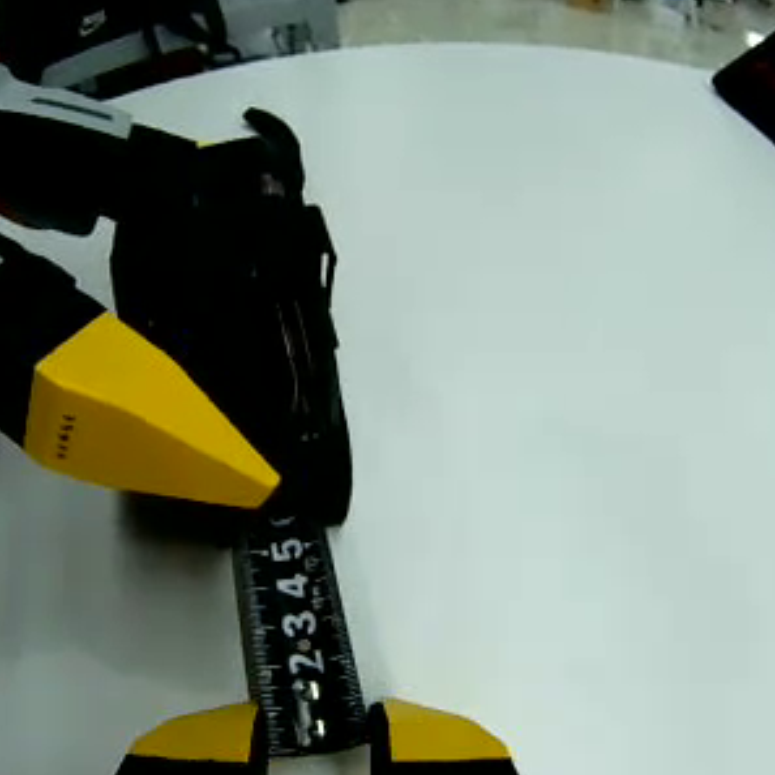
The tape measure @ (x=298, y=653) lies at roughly 11.1 cm from the camera.
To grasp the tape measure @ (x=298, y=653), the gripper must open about 2.3 cm.
